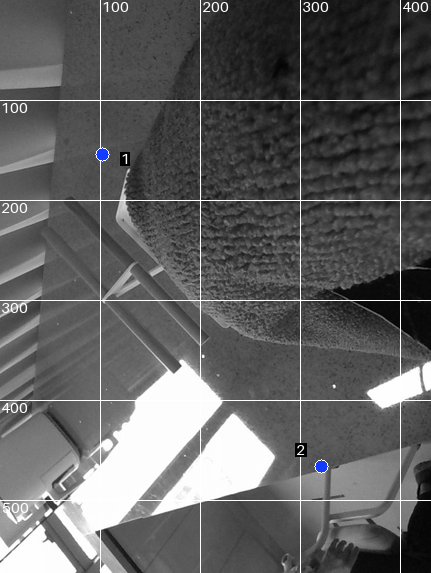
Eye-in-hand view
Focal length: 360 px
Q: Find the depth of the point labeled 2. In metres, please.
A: 0.559 m from the camera.
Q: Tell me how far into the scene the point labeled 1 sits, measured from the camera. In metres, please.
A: 0.529 m from the camera.
